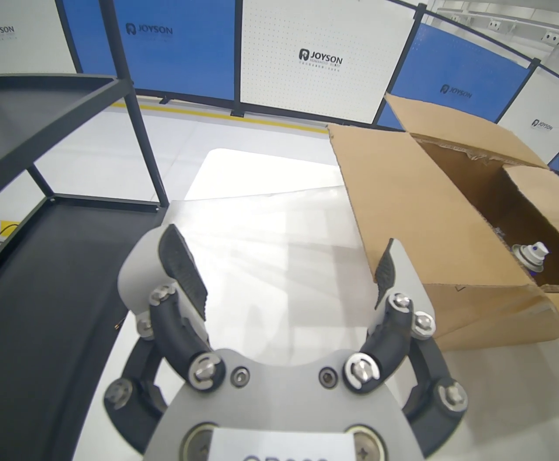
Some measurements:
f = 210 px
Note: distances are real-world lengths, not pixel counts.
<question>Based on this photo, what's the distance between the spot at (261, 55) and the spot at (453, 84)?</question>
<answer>1.94 meters.</answer>
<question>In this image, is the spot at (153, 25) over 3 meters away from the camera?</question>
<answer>Nope.</answer>
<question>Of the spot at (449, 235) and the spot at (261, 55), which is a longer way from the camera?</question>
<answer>The spot at (261, 55).</answer>
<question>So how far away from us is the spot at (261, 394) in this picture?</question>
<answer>0.05 meters.</answer>
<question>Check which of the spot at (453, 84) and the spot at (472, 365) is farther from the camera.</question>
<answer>The spot at (453, 84).</answer>
